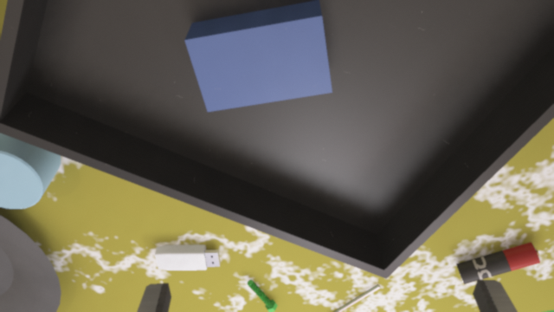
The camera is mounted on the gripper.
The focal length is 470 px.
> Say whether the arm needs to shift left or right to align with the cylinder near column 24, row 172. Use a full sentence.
Horizontally, the cylinder near column 24, row 172 is offset from the gripper to the left.
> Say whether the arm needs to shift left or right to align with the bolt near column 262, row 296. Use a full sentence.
Horizontally, the bolt near column 262, row 296 is offset from the gripper to the left.
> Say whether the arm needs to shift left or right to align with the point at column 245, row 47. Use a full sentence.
Horizontally, the point at column 245, row 47 is offset from the gripper to the left.
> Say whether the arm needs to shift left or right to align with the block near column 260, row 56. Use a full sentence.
Horizontally, the block near column 260, row 56 is offset from the gripper to the left.
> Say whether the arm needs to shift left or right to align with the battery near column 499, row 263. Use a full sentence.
Horizontally, the battery near column 499, row 263 is offset from the gripper to the right.
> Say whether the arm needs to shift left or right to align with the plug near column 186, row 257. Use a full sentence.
Horizontally, the plug near column 186, row 257 is offset from the gripper to the left.
